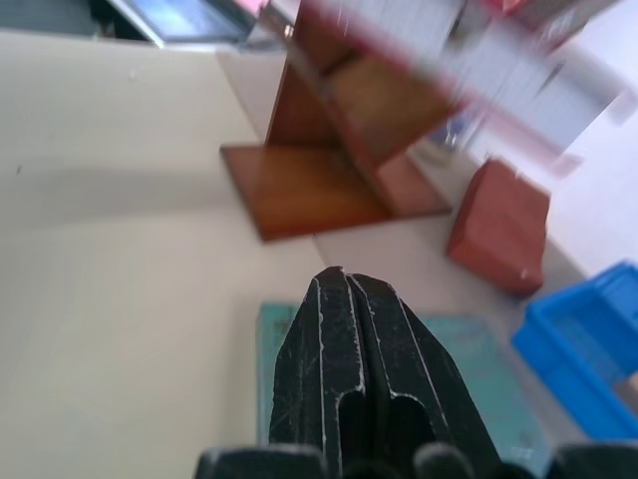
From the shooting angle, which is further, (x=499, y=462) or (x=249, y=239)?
(x=249, y=239)

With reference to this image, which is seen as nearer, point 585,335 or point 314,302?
point 314,302

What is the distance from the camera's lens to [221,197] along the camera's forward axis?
1.380 feet

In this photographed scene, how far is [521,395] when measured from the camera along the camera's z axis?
0.370 meters

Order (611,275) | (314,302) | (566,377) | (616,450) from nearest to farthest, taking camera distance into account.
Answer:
1. (616,450)
2. (314,302)
3. (566,377)
4. (611,275)

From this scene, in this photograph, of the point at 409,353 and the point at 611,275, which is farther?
the point at 611,275

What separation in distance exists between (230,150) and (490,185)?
1.189 ft

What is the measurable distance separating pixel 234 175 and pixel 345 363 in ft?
1.312

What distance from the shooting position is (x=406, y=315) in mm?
73

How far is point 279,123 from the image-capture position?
1.570ft

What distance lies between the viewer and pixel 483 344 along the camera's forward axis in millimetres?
399

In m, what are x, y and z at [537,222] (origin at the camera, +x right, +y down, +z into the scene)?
(0.304, -0.024, 0.535)

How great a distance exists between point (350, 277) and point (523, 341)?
38.9 centimetres

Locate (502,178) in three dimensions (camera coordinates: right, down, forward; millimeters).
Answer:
(279, -92, 584)

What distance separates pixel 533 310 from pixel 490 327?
5.3 centimetres

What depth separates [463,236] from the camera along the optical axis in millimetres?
462

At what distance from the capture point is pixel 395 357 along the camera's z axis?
6.3 cm

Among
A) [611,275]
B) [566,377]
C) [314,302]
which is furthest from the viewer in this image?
[611,275]

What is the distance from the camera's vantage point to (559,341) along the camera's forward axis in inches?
14.36

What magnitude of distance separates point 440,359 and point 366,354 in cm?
1.2

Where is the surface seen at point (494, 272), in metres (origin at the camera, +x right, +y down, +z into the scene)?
(0.211, 0.039, 0.462)

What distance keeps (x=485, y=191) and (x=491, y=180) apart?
0.038 metres

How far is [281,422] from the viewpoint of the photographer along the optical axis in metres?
0.058
